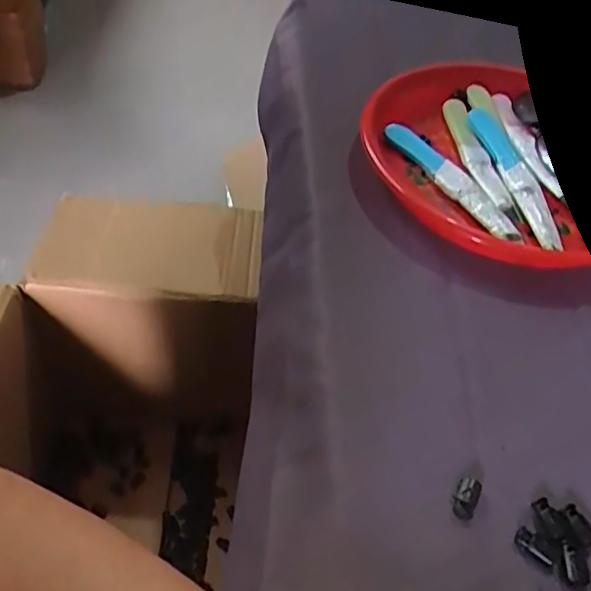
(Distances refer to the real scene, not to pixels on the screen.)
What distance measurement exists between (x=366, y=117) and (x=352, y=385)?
243 millimetres

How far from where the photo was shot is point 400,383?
14.33 inches

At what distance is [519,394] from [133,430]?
1.988 ft

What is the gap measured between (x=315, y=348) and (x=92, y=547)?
18.1 centimetres

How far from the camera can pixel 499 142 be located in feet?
1.683

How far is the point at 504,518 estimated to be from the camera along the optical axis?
30.8cm

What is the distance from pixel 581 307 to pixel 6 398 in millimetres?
677

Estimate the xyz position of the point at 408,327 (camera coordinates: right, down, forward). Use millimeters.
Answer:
(74, 21, 391)

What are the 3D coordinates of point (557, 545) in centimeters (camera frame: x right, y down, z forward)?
(13.1, 12.5, 29.9)

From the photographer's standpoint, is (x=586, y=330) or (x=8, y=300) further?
(x=8, y=300)

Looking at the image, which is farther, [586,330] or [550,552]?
[586,330]

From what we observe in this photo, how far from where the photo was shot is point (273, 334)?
1.409 ft

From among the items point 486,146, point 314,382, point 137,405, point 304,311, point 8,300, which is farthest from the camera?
point 137,405

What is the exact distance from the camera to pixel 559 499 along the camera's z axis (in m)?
0.315

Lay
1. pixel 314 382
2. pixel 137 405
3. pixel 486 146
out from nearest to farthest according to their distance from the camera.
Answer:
pixel 314 382
pixel 486 146
pixel 137 405

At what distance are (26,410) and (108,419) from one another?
105 millimetres

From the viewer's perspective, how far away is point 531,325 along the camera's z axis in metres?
0.400

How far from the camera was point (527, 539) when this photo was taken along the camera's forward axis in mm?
300

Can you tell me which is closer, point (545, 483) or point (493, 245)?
point (545, 483)

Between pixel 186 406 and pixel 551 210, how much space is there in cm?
56.0

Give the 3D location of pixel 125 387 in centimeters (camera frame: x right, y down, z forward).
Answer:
(-22.7, 12.3, 79.9)

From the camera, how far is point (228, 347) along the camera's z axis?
0.774m

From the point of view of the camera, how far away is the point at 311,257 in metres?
0.431
